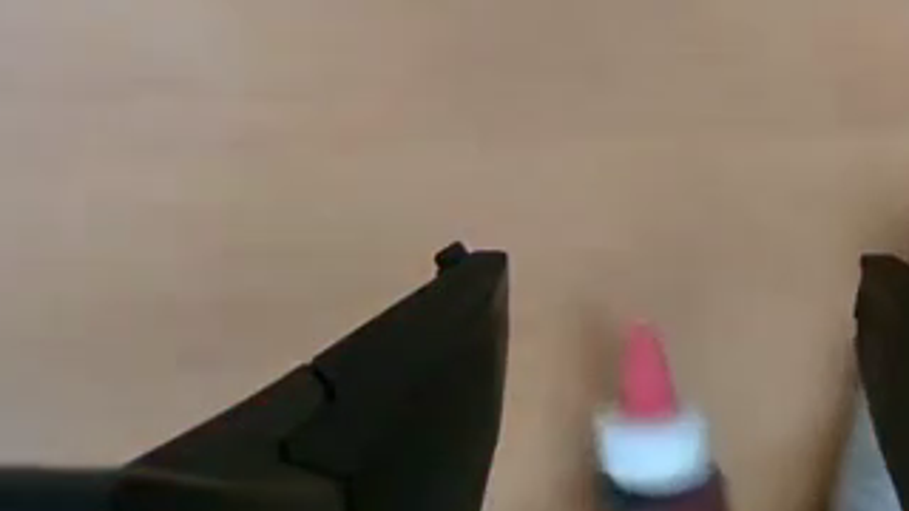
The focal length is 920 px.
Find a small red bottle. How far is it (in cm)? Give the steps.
Pixel: (663, 509)
Opposite edges: (597, 485), (719, 477)
Span in the image = √((719 − 597)² + (485 − 477)²) = 122 px
Actual span ≈ 3.2 cm
Depth = focal length × actual span / span in the image = 920 × 3.2 / 122 = 24.1 cm
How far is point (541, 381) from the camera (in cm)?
24.8
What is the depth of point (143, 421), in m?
0.205
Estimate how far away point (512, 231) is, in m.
0.243
